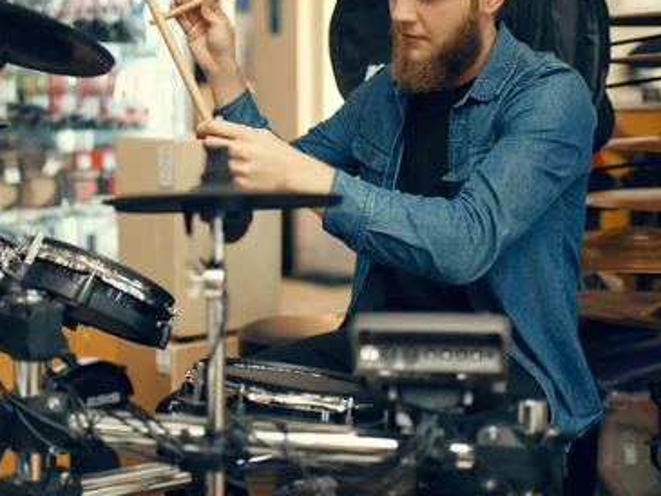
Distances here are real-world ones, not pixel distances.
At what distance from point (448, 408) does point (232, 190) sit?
352mm

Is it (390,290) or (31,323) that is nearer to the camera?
(31,323)

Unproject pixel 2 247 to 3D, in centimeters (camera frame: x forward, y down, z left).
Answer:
(169, 0, 51)

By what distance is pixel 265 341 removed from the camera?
2562mm

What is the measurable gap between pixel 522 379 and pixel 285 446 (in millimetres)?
566

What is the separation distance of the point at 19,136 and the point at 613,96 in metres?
3.02

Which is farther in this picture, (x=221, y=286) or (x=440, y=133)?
(x=440, y=133)

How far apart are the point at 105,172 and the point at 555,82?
7.30 feet

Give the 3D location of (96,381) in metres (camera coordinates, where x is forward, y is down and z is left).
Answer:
(2.53, 0.31, 0.54)

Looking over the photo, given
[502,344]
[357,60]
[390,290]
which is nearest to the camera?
[502,344]

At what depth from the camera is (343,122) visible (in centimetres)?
216

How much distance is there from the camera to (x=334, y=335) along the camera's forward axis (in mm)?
2078

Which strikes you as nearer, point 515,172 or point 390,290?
point 515,172

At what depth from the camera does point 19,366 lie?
138 centimetres

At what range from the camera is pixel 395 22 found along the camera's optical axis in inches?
71.9

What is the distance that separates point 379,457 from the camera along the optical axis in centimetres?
132

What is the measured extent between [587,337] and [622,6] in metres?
2.74

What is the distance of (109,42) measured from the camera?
3614 mm

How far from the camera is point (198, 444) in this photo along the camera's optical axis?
1.31m

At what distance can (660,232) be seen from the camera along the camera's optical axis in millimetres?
2572

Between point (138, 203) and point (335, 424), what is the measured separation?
0.44m

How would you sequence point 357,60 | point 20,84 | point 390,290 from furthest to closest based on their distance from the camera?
point 20,84 → point 357,60 → point 390,290

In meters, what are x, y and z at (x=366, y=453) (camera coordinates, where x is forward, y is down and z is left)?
(1.32, 0.24, -0.04)
